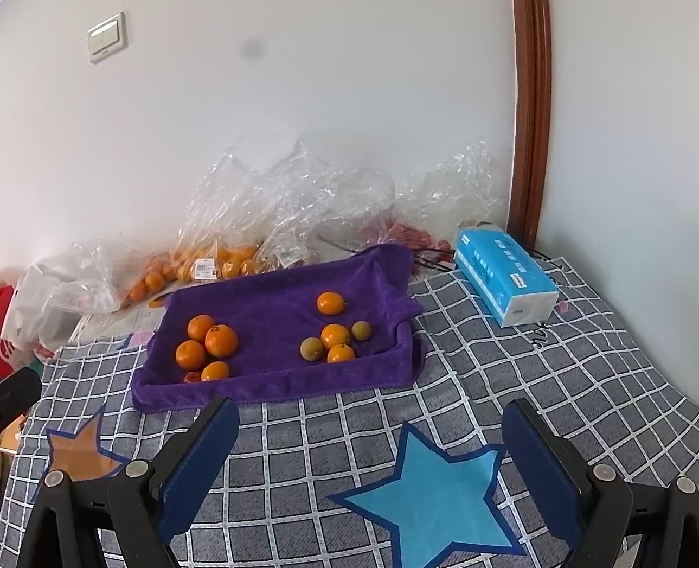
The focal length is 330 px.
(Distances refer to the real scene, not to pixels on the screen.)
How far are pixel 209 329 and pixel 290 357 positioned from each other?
0.128m

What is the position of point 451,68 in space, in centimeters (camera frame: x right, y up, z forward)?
(18.3, 41.1, 51.2)

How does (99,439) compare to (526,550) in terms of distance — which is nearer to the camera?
(526,550)

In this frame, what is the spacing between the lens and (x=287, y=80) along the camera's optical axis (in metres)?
0.503

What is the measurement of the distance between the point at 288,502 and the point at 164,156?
23.91 inches

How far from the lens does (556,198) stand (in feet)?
1.838

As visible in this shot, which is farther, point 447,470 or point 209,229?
point 209,229

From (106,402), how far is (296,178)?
46.6 centimetres

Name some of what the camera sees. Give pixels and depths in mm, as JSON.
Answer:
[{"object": "purple cloth-lined tray", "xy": [278, 383], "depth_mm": 340}, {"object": "blue tissue pack", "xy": [506, 276], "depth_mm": 389}]

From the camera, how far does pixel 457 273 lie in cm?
49.4

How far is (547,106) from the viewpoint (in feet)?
1.632

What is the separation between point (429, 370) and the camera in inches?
14.15

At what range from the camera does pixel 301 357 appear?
0.401m

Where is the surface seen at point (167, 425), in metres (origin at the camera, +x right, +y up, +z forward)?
(-0.217, -0.161, 0.325)

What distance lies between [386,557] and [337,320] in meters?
0.300

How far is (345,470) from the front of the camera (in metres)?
0.277

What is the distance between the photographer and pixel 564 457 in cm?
6.6

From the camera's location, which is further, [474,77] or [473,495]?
[474,77]
